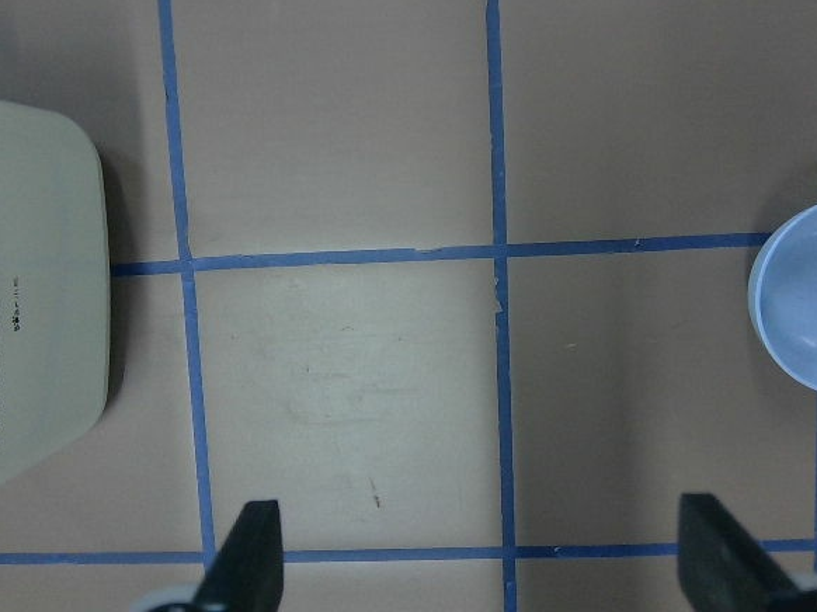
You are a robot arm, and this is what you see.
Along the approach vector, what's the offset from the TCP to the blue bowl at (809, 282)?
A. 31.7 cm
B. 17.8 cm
A
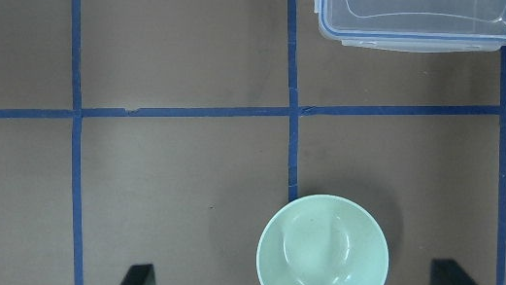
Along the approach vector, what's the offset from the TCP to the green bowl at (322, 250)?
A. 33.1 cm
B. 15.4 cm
A
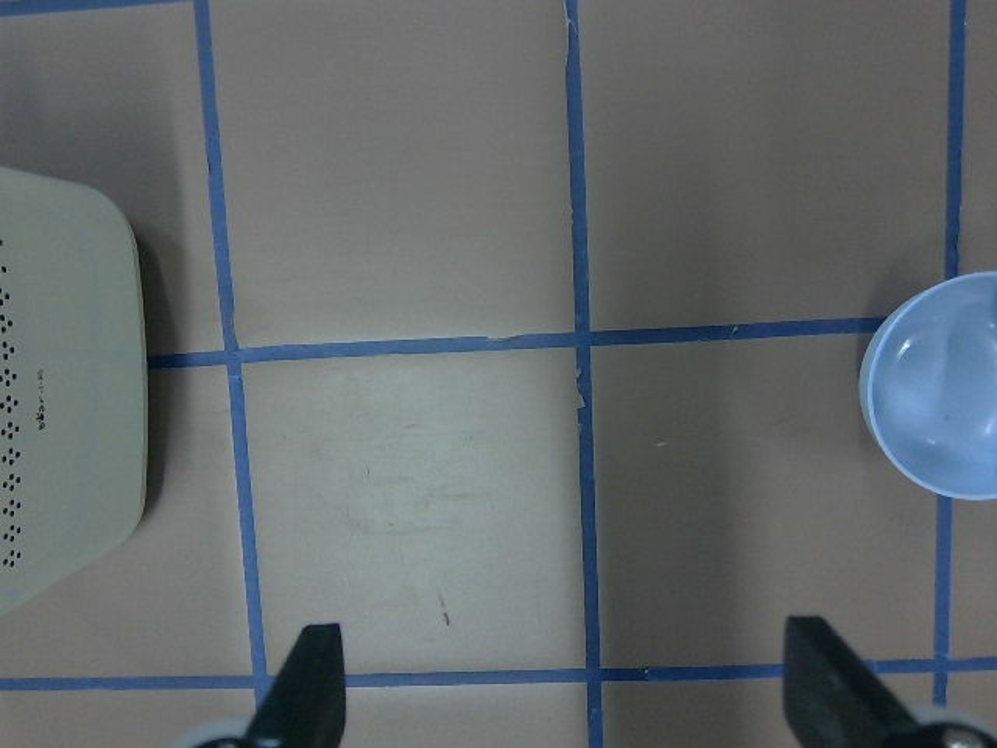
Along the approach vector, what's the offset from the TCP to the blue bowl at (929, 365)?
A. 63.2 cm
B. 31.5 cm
B
